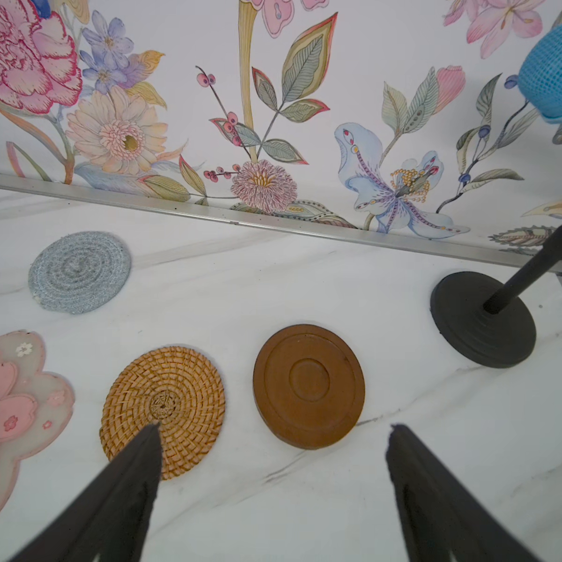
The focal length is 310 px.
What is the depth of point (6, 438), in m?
0.260
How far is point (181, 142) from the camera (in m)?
0.396
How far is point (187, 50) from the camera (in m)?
0.318
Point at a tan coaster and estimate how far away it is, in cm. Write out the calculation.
Position in the image: (167, 389)
Edge pixels: (110, 388), (219, 430)
Span in the image = √((219 − 110)² + (430 − 388)²) = 117 px
True span ≈ 10.7 cm
Depth = focal length × true span ÷ span in the image = 310 × 10.7 ÷ 117 = 28.4 cm
